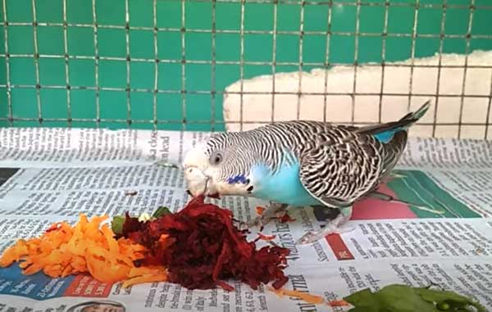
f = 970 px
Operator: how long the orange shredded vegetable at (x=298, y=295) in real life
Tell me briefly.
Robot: 3.2 cm, roughly.
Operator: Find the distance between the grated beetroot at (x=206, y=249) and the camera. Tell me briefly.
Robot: 56.3 cm from the camera.
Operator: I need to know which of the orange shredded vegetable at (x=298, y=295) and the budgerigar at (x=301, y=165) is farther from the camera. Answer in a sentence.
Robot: The budgerigar sits farther back.
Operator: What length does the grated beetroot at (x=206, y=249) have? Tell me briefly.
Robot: Around 9.9 cm, longest side.
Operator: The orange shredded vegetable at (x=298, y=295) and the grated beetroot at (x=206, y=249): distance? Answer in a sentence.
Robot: It comes to 6.0 cm.
